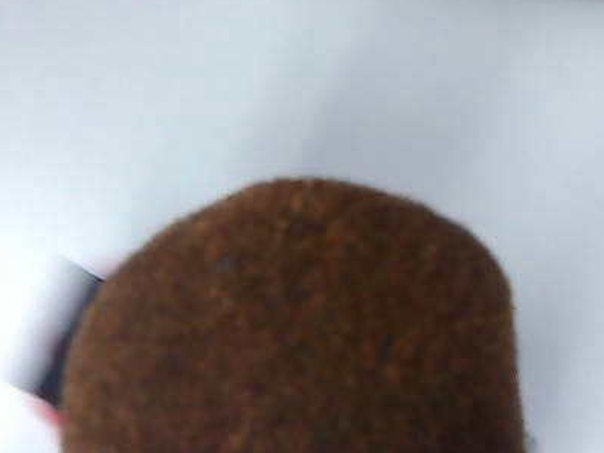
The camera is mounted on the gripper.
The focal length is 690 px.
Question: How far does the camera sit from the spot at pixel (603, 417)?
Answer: 21.1 cm.

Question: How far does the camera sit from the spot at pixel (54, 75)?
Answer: 28.5 cm.

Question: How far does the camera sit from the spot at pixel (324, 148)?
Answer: 24.8 cm.

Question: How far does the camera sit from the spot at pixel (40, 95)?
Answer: 28.6 cm.

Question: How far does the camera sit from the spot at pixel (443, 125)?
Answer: 23.7 cm.

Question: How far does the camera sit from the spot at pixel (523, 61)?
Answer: 23.1 cm.

